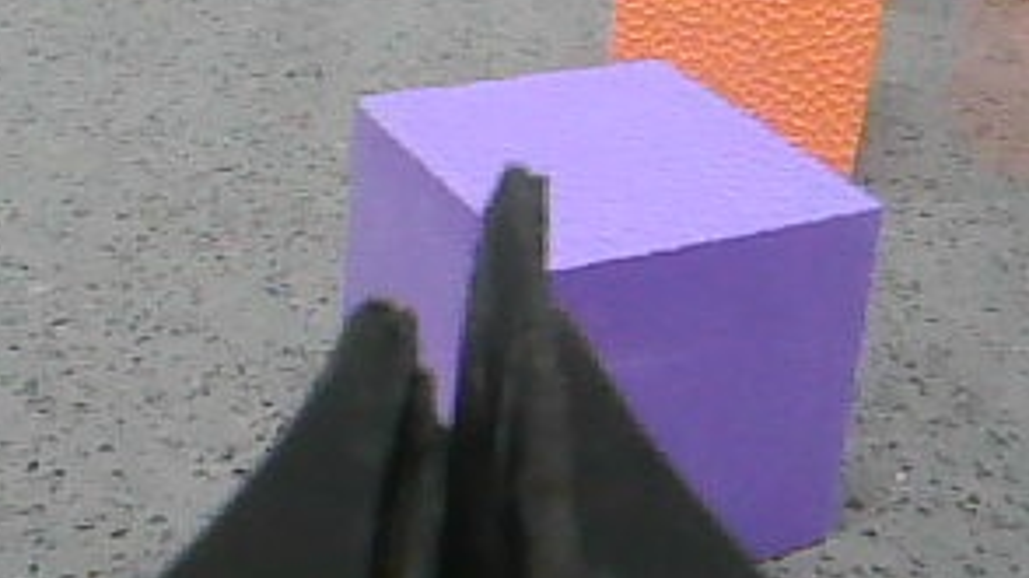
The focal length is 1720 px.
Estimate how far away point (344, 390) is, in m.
0.101
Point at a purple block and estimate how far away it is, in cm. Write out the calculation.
Location: (712, 264)
Endpoints: (358, 117), (856, 388)
Apparent size = sqrt((856 - 358)^2 + (388 - 117)^2) = 567 px
Actual size: about 8.7 cm
Distance = focal length * actual size / apparent size = 1720 * 8.7 / 567 = 26.4 cm
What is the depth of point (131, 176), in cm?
37.4
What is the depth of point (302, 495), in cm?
8.7
